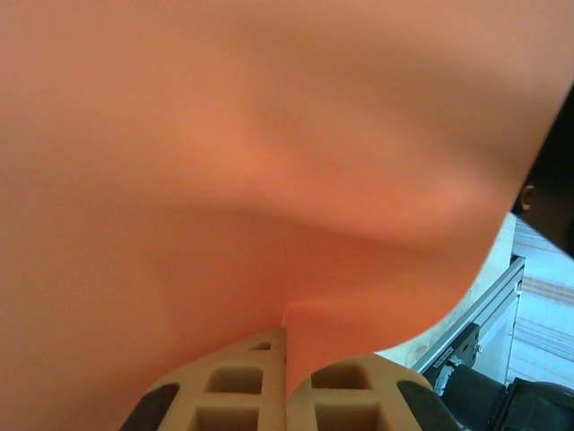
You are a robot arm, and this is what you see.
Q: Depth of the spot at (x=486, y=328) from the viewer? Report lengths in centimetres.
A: approx. 52.4 centimeters
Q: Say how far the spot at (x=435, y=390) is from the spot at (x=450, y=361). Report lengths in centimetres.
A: approx. 4.6 centimeters
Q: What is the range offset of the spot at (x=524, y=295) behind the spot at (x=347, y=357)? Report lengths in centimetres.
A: approx. 55.5 centimeters
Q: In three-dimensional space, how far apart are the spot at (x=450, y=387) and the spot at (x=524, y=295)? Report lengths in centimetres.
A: approx. 33.6 centimeters
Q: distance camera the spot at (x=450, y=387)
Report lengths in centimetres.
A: approx. 40.0 centimeters
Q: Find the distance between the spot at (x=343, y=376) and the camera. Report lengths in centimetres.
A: approx. 7.2 centimeters
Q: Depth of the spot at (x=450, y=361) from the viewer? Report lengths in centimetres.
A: approx. 43.0 centimeters
